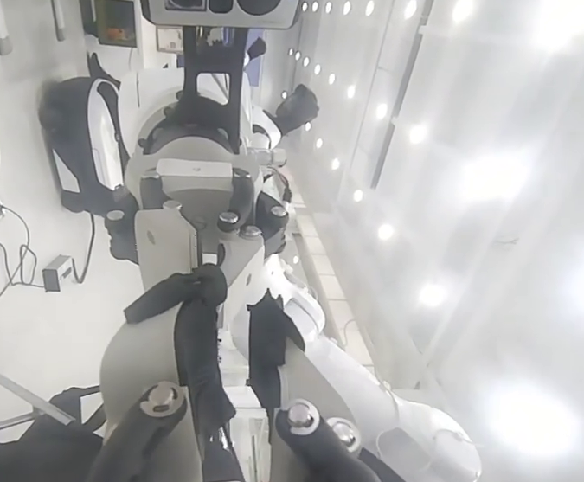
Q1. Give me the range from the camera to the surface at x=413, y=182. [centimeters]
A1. 565.6 cm.

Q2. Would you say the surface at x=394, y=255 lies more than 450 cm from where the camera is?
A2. Yep.

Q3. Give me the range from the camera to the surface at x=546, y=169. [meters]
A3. 4.331 m.

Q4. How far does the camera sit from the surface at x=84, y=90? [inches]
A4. 81.4 in.

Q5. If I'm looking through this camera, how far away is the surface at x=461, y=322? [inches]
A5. 194.7 in.

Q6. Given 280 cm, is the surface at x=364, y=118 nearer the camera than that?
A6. Nope.

